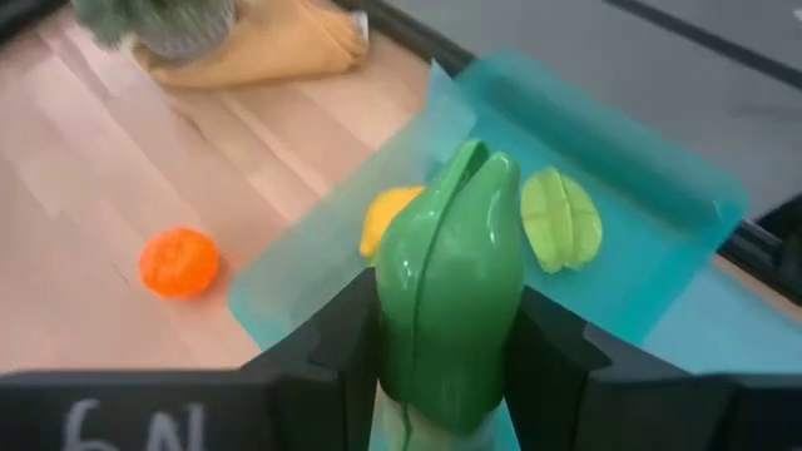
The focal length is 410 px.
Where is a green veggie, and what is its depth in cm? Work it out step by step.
Location: (449, 301)
Edge pixels: (379, 299), (522, 292)
Span in the image = sqrt((522 - 379)^2 + (299 - 292)^2) = 143 px
Actual span: about 2.9 cm
Depth = focal length * actual span / span in the image = 410 * 2.9 / 143 = 8.3 cm
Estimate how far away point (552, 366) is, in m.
0.07
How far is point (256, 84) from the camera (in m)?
0.39
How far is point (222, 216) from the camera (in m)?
0.34
